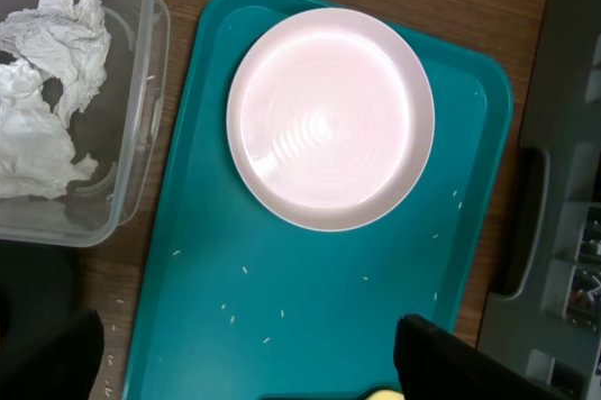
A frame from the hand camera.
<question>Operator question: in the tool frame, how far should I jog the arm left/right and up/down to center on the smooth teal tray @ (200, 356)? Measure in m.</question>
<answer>It's 0.045 meters left and 0.202 meters down in the gripper's frame.</answer>
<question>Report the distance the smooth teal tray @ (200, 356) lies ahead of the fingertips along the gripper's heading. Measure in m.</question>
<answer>Around 0.163 meters to go.</answer>
